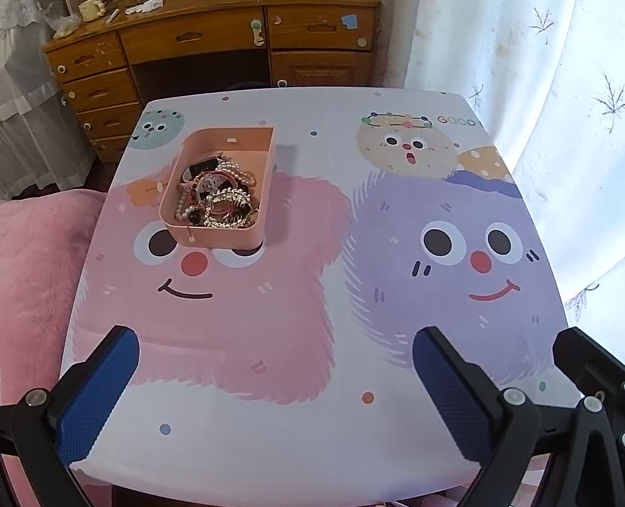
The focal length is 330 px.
In terms of depth, which comes first from the camera: the wooden desk @ (233, 29) or the cartoon-print table @ (312, 435)? -> The cartoon-print table
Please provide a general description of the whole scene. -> A table covered with a cloth printed with cartoon faces stands in a room, and an open container of jewellery rests on it. Behind it is a piece of furniture with drawers, with pale curtains to the right and something pink and plush to the left. Parts of two black grippers with blue pads are visible near the bottom of the view.
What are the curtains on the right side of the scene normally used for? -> They are normally used to cover a window and to provide privacy or block light.
dist the cartoon-print table @ (312, 435) to the wooden desk @ (233, 29)? -> 104.7 cm
how far is point (175, 487) from point (160, 278) in real life -> 25.3 cm
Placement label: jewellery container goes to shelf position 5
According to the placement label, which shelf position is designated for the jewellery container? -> Shelf position 5
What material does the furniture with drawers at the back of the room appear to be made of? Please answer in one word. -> Wood
